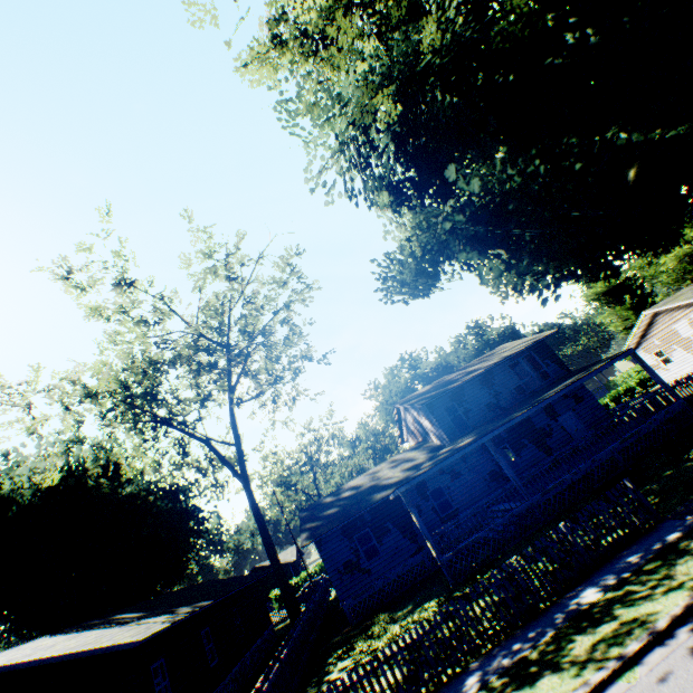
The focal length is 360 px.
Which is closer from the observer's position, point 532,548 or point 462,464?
point 532,548

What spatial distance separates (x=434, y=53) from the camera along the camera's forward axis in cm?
1563

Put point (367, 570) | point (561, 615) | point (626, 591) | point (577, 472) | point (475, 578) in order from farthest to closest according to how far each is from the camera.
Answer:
point (367, 570), point (577, 472), point (475, 578), point (561, 615), point (626, 591)

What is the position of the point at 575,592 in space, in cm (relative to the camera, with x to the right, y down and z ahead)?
(576, 621, 904)

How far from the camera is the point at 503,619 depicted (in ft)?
30.4

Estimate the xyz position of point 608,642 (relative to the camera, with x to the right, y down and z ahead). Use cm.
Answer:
(490, 552, 671)

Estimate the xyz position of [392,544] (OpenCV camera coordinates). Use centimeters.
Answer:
(264, 1122, 2030)

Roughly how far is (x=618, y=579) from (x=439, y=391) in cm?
1540

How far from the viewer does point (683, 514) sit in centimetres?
976

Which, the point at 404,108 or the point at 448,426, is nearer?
the point at 404,108

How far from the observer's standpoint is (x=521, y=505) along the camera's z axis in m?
16.5

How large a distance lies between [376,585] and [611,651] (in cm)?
1541

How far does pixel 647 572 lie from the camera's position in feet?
26.4

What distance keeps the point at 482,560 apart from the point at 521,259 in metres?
14.3

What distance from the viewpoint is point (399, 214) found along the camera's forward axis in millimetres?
20966

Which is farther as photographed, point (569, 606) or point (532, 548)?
point (532, 548)

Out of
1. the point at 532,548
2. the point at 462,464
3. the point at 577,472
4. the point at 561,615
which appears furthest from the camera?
the point at 462,464

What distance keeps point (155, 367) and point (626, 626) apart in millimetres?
28824

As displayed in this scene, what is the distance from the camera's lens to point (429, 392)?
25376mm

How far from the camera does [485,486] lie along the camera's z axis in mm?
21547

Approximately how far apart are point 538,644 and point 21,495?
1443 inches

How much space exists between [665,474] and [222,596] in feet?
70.2

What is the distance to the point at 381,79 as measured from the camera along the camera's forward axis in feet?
50.8
